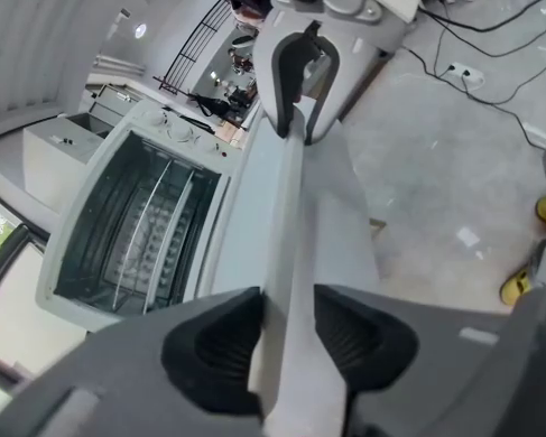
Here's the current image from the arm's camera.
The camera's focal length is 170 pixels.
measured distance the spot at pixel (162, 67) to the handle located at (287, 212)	6.914m.
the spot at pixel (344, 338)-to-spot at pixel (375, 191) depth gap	0.768m.
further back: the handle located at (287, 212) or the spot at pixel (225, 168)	The spot at pixel (225, 168).
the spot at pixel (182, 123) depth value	0.295m.
